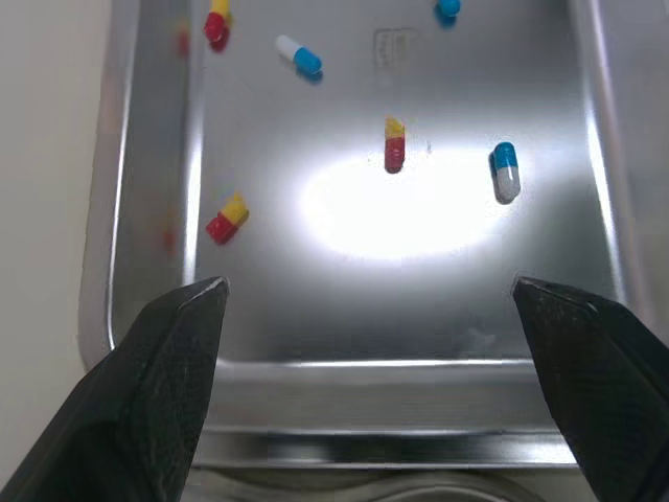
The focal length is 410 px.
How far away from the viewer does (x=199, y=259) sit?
0.16 meters

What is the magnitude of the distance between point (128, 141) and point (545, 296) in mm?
148

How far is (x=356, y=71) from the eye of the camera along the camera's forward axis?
173 mm

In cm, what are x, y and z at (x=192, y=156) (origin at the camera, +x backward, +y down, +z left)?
(-17.3, -4.0, 6.1)

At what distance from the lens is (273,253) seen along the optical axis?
16.1cm

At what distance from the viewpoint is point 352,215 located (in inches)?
6.29

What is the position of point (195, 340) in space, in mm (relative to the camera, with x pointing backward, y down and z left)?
(-79, 17, 27)

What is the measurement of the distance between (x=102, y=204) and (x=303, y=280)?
7.8cm

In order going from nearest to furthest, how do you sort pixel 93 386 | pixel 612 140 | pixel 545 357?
pixel 93 386, pixel 545 357, pixel 612 140

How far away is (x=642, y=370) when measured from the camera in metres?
0.06

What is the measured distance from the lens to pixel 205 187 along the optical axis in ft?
0.56

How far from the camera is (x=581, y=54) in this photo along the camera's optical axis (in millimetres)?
161

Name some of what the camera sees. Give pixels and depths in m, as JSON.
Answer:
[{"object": "tray", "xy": [345, 315], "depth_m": 0.152}]

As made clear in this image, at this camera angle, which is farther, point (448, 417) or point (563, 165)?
point (563, 165)

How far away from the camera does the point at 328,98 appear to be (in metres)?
0.17

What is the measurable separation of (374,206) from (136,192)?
90mm

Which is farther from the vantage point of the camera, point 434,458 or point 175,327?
point 434,458

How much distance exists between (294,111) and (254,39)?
4.2 cm
